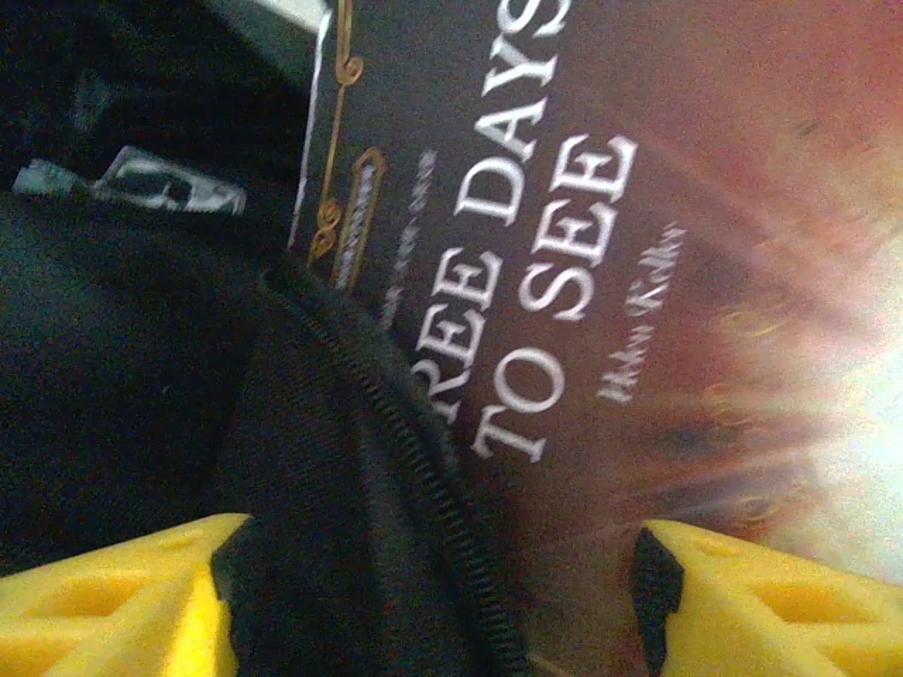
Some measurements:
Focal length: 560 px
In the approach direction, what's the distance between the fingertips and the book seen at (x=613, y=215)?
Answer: 2.6 cm in the pointing direction.
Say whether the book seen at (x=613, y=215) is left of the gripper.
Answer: no
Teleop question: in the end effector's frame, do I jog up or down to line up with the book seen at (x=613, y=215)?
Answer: The gripper should go up.
